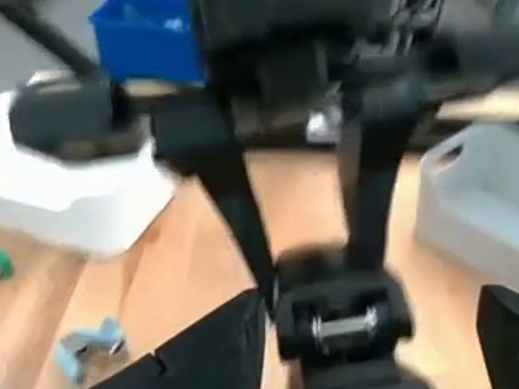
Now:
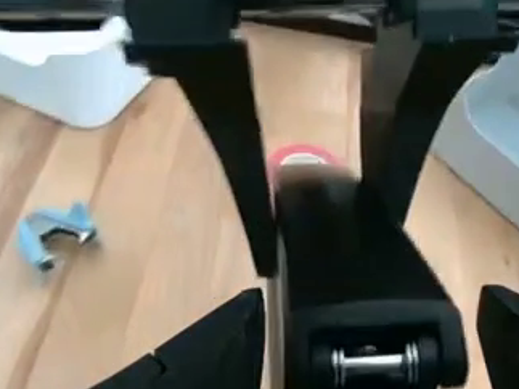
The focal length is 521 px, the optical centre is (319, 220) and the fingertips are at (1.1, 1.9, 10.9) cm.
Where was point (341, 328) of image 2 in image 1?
[316, 300]
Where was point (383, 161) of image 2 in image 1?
[358, 216]
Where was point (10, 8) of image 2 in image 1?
[78, 139]
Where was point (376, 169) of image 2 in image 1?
[356, 226]
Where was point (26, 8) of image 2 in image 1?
[88, 138]
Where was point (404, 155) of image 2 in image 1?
[365, 208]
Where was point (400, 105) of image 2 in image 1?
[360, 169]
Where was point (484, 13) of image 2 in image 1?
[408, 96]
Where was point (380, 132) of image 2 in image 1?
[352, 197]
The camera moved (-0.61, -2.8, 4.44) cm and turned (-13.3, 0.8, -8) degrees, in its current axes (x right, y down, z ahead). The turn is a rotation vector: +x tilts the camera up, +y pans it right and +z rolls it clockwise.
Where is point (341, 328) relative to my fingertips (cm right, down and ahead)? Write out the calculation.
Match in image 1: (316, 300)
Lens distortion: small
Without the rotation = (316, 300) rotated by (13.3, -0.8, 8) degrees = (306, 177)
Shift in y = 177 − 328 = -151 px
Pixels from centre = 177 − 220 = -43 px
Depth = (focal length × move down − pixels from centre × move ahead) ÷ shift = (521 × (-2.8) − (-43) × 4.44) ÷ (-151) = (-1458.8 − (-190.92)) ÷ (-151) = -1267.88 ÷ (-151) = 8.4 cm
Right of the camera = (x − centre x) × depth ÷ focal length = (341 − 319) × 8.4 ÷ 521 = 0.4 cm
Down from the camera = (y − centre y) × depth ÷ focal length = (328 − 220) × 8.4 ÷ 521 = 1.7 cm
From the fingertips = (right, down, depth) − fingertips = (0.4, 1.7, 8.4) − (1.1, 1.9, 10.9) = (-0.7, -0.2, -2.5) cm
If I closed now, would that point be between the fingertips? yes
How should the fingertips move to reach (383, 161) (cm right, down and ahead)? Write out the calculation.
Match in image 1: (358, 216)
Lens distortion: small
Without the rotation = (358, 216) rotated by (13.3, -0.8, 8) degrees = (360, 98)
Shift in y = 98 − 161 = -63 px
Pixels from centre = 98 − 220 = -122 px
Depth = (focal length × move down − pixels from centre × move ahead) ÷ shift = (521 × (-2.8) − (-122) × 4.44) ÷ (-63) = (-1458.8 − (-541.68)) ÷ (-63) = -917.12 ÷ (-63) = 14.6 cm
Right of the camera = (x − centre x) × depth ÷ focal length = (383 − 319) × 14.6 ÷ 521 = 1.8 cm
Down from the camera = (y − centre y) × depth ÷ focal length = (161 − 220) × 14.6 ÷ 521 = -1.7 cm
From the fingertips = (right, down, depth) − fingertips = (1.8, -1.7, 14.6) − (1.1, 1.9, 10.9) = (0.7, -3.6, 3.7) cm
If I closed now, would that point be between the fingertips? no
